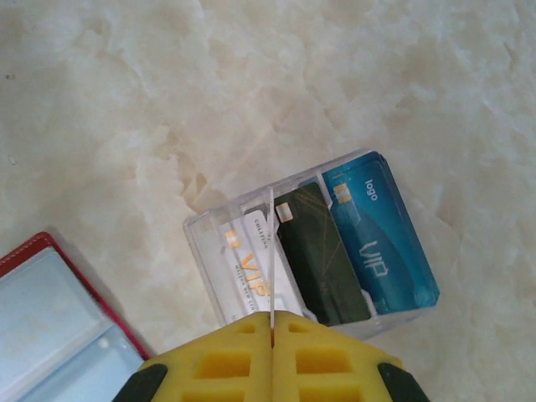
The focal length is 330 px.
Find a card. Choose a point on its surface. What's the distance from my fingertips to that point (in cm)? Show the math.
Where the fingertips would meet: at (270, 329), depth ~ 9.3 cm
Card: at (321, 265), depth ~ 19.3 cm
Forward = object depth - fingertip depth = 19.3 - 9.3 = 10.0 cm
Right of the fingertips ~ 3.0 cm
Down from the fingertips ~ 0.1 cm
Total distance = sqrt(forward**2 + right**2 + down**2) = sqrt(10.0**2 + 3.0**2 + 0.1**2) = 10.4 cm
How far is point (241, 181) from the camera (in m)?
0.239
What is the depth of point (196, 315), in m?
0.222
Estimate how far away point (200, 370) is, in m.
0.068
